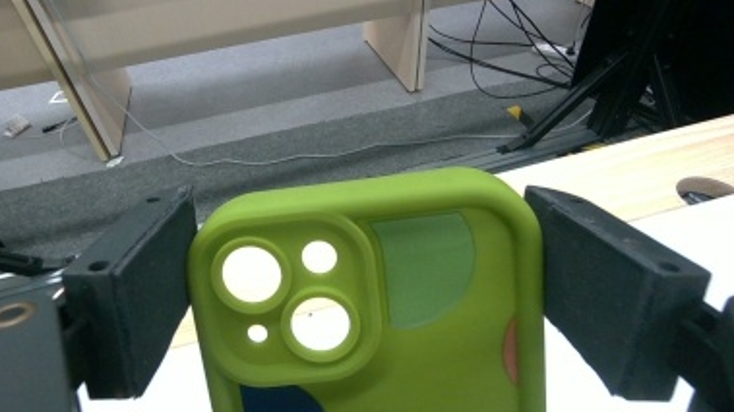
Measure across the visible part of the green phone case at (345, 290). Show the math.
Physical size ≈ 7.5 cm
Edge pixels: (188, 290), (541, 290)
Apparent size = 541 - 188 = 353 px
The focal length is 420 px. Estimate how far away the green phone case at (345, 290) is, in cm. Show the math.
Depth = focal length · physical size / apparent size = 420 · 7.5 / 353 = 8.9 cm
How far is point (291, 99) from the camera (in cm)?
174.9
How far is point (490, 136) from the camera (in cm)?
145.1
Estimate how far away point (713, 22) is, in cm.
102.6
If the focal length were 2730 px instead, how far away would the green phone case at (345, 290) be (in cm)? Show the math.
Depth = focal length · physical size / apparent size = 2730 · 7.5 / 353 = 58.0 cm
